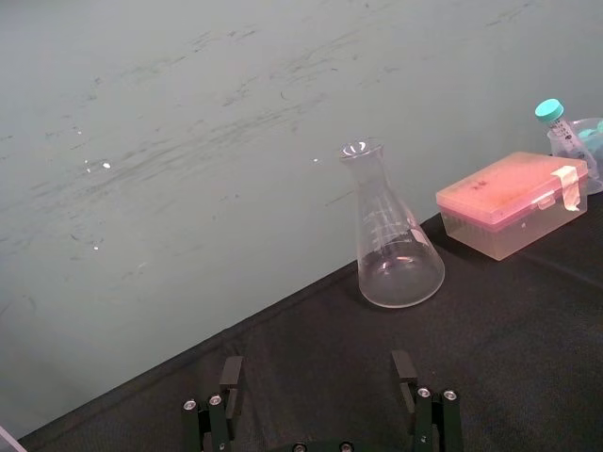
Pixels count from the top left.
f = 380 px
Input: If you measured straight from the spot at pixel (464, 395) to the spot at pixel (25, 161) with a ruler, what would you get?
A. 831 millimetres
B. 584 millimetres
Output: B. 584 millimetres
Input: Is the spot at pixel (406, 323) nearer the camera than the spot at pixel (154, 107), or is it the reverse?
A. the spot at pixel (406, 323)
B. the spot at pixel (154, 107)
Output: A. the spot at pixel (406, 323)
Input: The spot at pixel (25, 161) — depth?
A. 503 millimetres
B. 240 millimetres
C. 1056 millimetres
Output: A. 503 millimetres
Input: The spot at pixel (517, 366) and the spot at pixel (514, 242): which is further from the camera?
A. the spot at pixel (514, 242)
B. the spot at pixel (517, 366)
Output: A. the spot at pixel (514, 242)
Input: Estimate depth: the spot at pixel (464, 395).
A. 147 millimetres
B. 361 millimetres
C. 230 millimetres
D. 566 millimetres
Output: C. 230 millimetres
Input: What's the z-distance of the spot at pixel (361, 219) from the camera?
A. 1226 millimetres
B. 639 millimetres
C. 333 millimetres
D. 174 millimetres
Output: C. 333 millimetres
